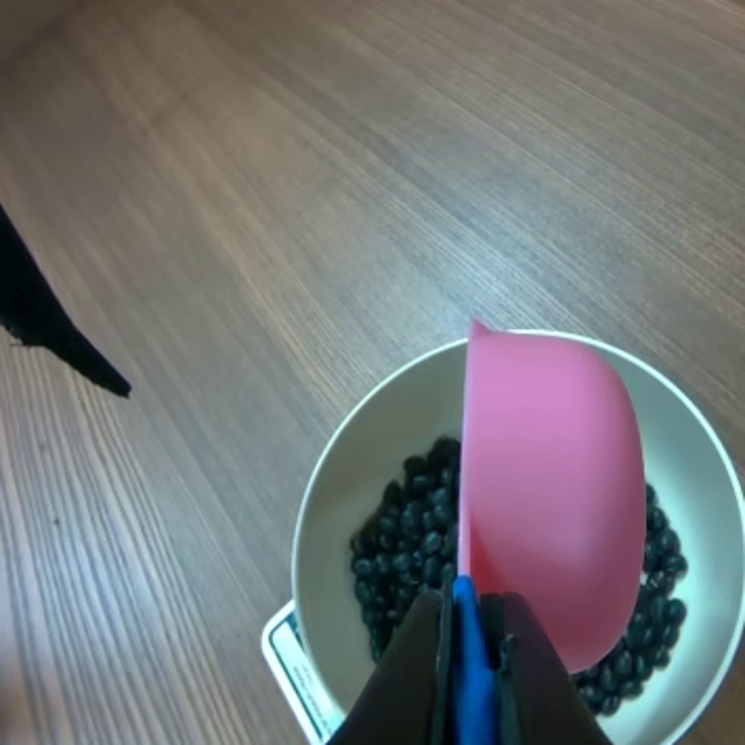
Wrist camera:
Query: Relative to my fingertips, how far to the side is the pink scoop (cm)? Reply in plain English.
Result: The lateral shift required before the jaws line up with the pink scoop is 1.4 centimeters right.
Query: Measure how far the bowl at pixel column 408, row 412 is from the gripper's fingertips. In cm, please. Reply in plain English.
Result: The gap from the gripper tips to the bowl is around 20.8 centimeters.
Query: Looking at the wrist camera feed, what's the up/down separation between the pink scoop and the gripper's pointing line (cm)? Reply in plain English.
Result: The up/down offset of the pink scoop from the tool axis, in the end effector's frame, is 0.7 centimeters up.
Query: For this image, determine the depth of the pink scoop. In cm, please. Reply in plain English.
Result: Relative to the camera, the pink scoop sits at a depth of 12.3 centimeters.
